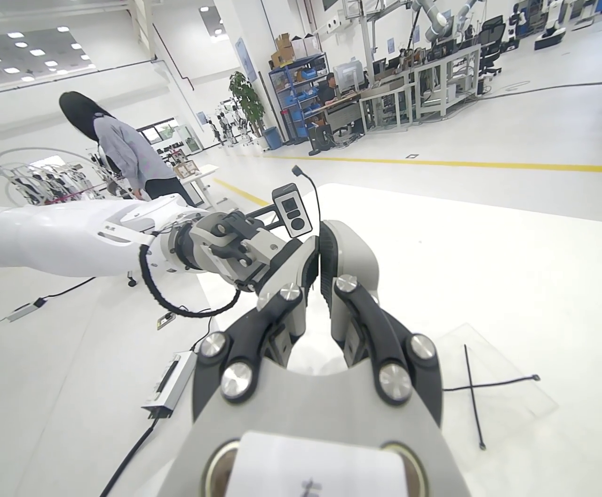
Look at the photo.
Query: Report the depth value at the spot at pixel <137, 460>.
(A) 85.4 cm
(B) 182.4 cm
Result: A
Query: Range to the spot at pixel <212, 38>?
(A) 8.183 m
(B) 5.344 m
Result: B
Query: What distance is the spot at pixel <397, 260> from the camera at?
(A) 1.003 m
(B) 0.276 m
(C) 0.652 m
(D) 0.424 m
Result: D
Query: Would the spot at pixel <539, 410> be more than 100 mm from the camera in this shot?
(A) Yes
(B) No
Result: A
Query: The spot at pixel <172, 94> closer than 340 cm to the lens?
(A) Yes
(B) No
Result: B
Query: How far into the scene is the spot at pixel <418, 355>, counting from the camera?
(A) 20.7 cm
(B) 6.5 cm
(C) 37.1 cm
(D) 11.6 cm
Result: B
